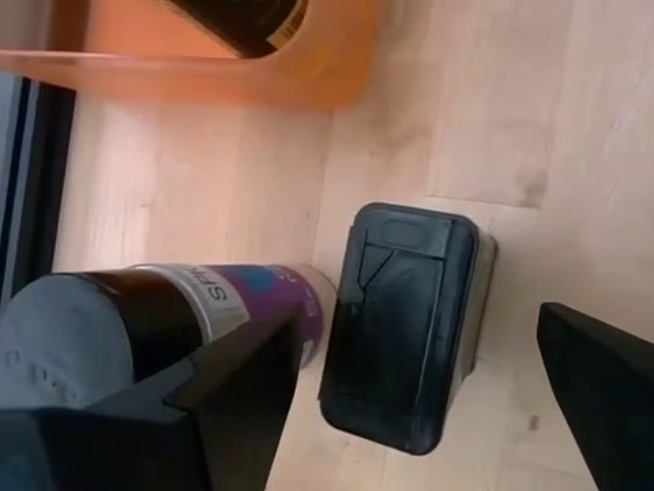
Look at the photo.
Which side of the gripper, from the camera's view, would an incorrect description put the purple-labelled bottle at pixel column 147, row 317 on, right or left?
Right
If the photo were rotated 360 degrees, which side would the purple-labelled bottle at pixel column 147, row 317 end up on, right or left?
Left
